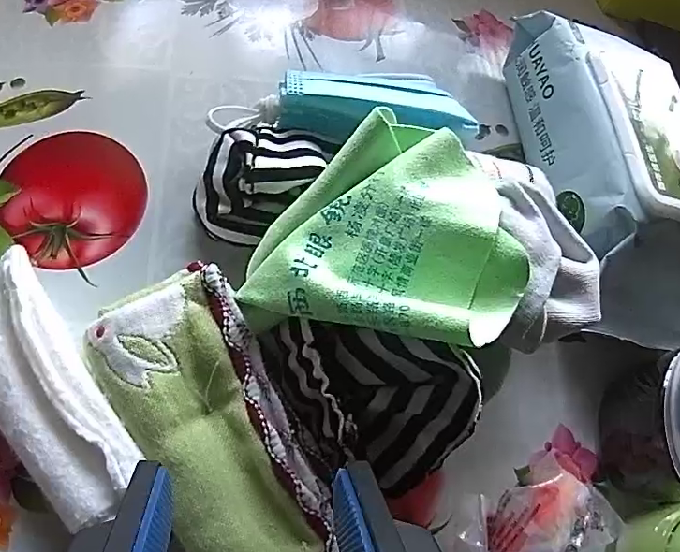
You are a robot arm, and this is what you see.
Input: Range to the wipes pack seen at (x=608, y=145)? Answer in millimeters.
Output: 234 millimeters
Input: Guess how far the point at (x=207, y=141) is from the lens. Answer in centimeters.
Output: 25.0 centimeters
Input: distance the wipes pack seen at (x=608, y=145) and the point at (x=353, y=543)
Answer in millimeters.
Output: 211 millimeters
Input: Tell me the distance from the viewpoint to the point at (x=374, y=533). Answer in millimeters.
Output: 91 millimeters
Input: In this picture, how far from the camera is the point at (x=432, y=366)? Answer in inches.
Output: 6.8 inches
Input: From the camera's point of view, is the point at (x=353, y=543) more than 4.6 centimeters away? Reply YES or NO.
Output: YES
